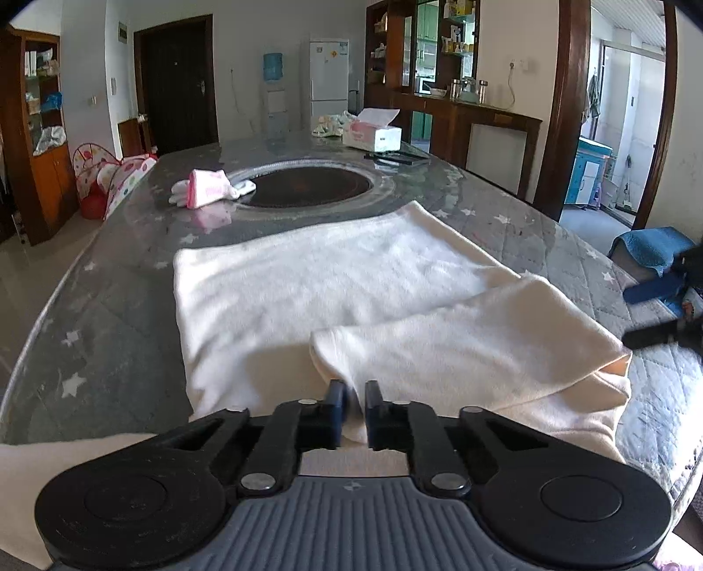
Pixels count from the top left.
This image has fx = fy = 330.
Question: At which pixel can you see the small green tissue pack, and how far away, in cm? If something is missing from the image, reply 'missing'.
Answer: missing

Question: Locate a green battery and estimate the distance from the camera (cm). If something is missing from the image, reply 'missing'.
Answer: missing

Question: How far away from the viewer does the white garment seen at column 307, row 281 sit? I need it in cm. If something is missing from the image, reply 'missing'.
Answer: Approximately 27 cm

